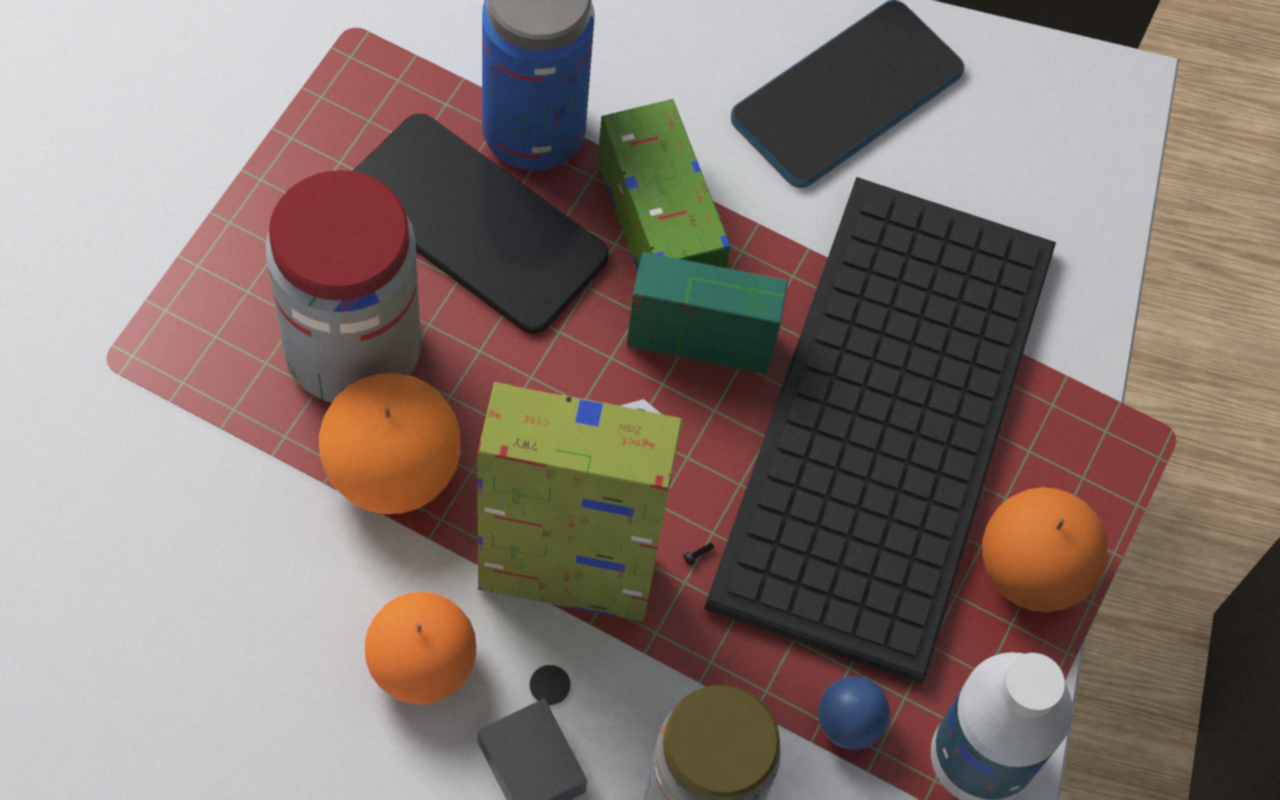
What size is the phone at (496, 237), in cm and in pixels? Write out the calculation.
Real size ~ 15.9 cm
Opposite edges: (377, 148), (576, 296)
Apparent size = sqrt((576 - 377)**2 + (296 - 148)**2) = 248 px
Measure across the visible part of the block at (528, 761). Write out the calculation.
Real size ~ 4.2 cm
Opposite edges: (496, 778), (567, 743)
Apparent size = sqrt((567 - 496)**2 + (778 - 743)**2) = 79 px
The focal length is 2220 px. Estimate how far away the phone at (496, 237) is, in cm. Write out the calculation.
Depth = focal length * real size / apparent size = 2220 * 15.9 / 248 = 142.3 cm
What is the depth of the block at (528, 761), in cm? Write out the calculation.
Depth = focal length * real size / apparent size = 2220 * 4.2 / 79 = 118.0 cm
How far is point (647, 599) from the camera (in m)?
1.224
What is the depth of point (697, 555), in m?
1.272
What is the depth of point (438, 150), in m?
1.374
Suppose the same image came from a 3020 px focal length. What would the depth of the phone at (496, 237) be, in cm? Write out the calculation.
Depth = focal length * real size / apparent size = 3020 * 15.9 / 248 = 193.6 cm
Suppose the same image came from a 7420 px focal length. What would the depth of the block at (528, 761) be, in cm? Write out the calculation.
Depth = focal length * real size / apparent size = 7420 * 4.2 / 79 = 394.5 cm
